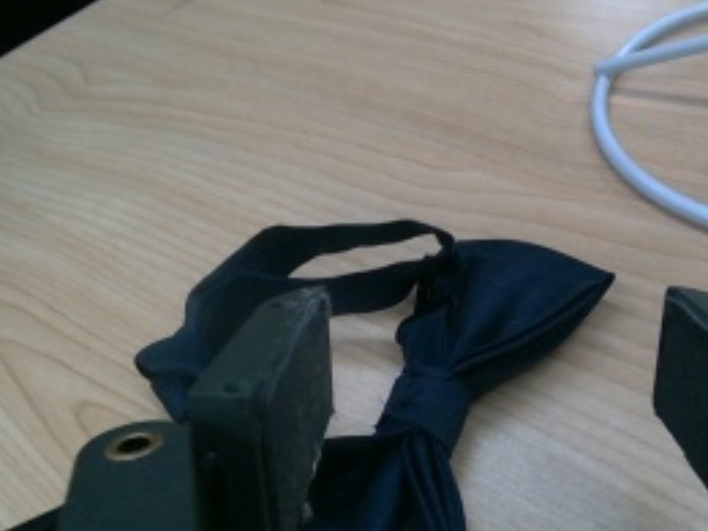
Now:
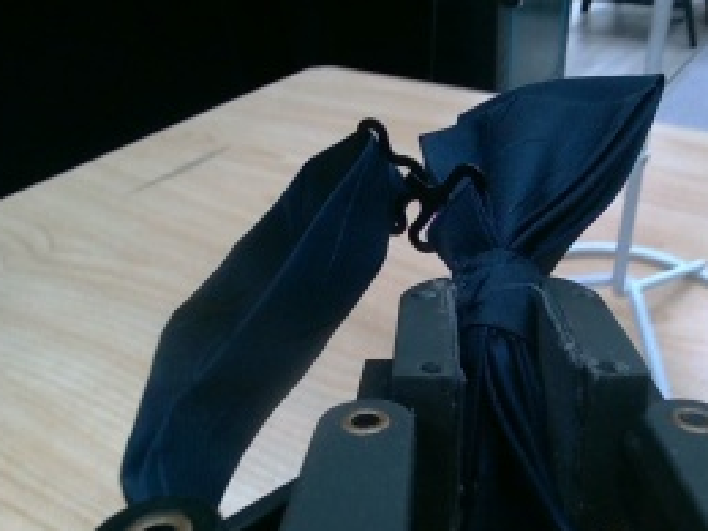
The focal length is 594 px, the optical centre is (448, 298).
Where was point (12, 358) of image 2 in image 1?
[51, 201]
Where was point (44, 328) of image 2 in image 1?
[82, 166]
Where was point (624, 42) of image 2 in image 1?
out of view
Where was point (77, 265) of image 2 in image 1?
[114, 97]
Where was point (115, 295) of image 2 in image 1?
[155, 124]
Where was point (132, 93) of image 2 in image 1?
out of view
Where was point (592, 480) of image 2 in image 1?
on the gripper
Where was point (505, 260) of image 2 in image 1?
moved
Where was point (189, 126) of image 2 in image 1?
out of view
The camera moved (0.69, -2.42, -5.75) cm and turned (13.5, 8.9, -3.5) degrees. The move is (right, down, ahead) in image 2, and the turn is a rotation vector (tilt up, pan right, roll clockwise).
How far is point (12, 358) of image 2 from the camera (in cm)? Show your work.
Same point in image 1: (51, 201)
Lens distortion: small
With the camera's turn undone = (51, 201) rotated by (-13.5, -8.9, 3.5) degrees = (-87, 309)
Parallax in x = -87 - 12 = -99 px
Pixels from centre = -87 - 448 = -535 px
Depth = (focal length · move right - pixels from centre · move ahead) / parallax = (594 · 0.69 - (-535) · (-5.75)) / (-99) = (409.86 - 3076.25) / (-99) = -2666.39 / (-99) = 26.9 cm
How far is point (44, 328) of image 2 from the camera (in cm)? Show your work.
Same point in image 1: (82, 166)
Lens distortion: small
With the camera's turn undone = (82, 166) rotated by (-13.5, -8.9, 3.5) degrees = (-40, 275)
Parallax in x = -40 - 44 = -84 px
Pixels from centre = -40 - 448 = -488 px
Depth = (focal length · move right - pixels from centre · move ahead) / parallax = (594 · 0.69 - (-488) · (-5.75)) / (-84) = (409.86 - 2806) / (-84) = -2396.14 / (-84) = 28.5 cm
